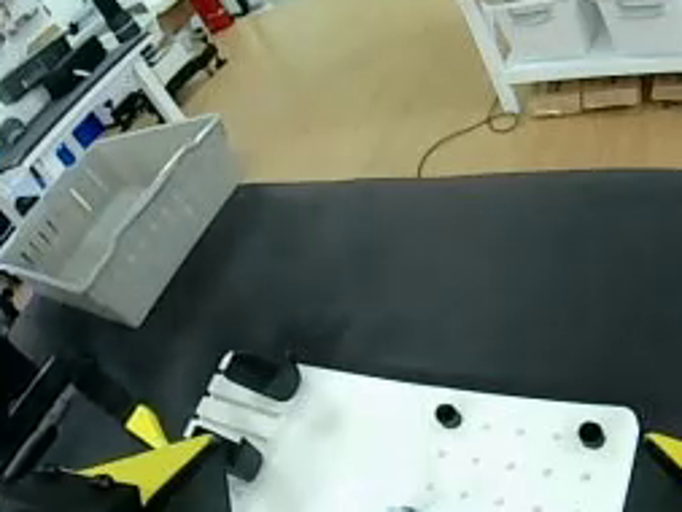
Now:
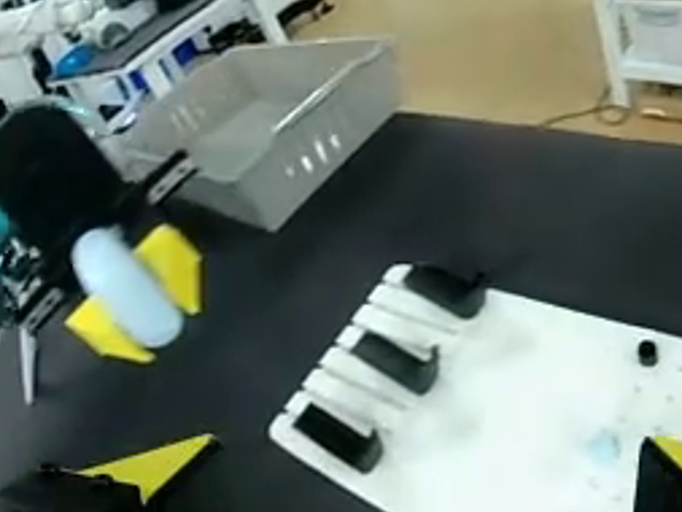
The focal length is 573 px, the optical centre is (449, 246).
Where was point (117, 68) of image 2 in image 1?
[16, 165]
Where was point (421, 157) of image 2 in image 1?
[258, 233]
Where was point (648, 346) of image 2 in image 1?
[446, 408]
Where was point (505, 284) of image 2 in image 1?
[320, 359]
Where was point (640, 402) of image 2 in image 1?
[445, 468]
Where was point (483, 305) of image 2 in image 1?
[299, 385]
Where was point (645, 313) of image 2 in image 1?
[461, 369]
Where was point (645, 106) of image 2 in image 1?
[536, 107]
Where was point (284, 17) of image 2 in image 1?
[176, 82]
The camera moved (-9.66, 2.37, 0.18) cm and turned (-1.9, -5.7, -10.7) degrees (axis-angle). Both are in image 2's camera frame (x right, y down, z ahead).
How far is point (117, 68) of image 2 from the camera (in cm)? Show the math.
Match in image 1: (16, 165)
Lens distortion: too large to triangulate
Depth: about 151.7 cm
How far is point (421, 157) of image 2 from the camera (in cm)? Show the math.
Match in image 1: (258, 233)
Lens distortion: too large to triangulate
Depth: about 53.1 cm
